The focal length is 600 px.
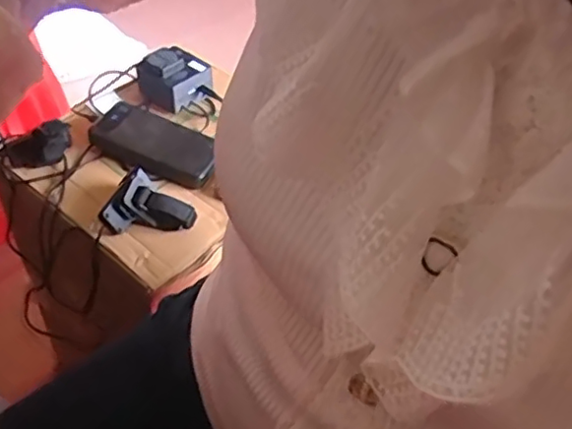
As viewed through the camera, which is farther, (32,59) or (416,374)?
(32,59)

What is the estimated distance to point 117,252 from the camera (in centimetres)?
63.6

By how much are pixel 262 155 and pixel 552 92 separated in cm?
9.8

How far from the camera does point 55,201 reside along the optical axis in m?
0.681

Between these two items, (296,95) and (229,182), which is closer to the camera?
(296,95)

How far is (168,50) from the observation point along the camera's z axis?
0.791 metres

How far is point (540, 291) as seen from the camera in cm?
16.7

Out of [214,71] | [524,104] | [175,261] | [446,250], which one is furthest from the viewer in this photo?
[214,71]

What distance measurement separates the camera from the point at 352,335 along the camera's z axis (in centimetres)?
22.8

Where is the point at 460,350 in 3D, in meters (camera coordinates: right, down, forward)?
(0.053, 0.042, 0.184)

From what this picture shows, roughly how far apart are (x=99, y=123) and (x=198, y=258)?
0.226 metres

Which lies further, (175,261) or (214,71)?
(214,71)

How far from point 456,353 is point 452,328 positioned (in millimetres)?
12

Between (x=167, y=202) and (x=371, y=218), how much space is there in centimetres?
47.4

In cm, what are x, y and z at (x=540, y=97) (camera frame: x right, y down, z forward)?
(7.7, -3.5, 18.3)

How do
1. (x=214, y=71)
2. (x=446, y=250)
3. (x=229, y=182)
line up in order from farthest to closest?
1. (x=214, y=71)
2. (x=229, y=182)
3. (x=446, y=250)

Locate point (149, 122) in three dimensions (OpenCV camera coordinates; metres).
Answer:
(-0.168, -0.113, 0.739)

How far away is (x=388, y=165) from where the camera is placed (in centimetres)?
19.4

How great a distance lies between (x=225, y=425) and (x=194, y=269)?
27.3cm

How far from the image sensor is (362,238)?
0.654 ft

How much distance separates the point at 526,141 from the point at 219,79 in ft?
2.231

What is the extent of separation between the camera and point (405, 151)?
0.634ft

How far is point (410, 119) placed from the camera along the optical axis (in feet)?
0.629
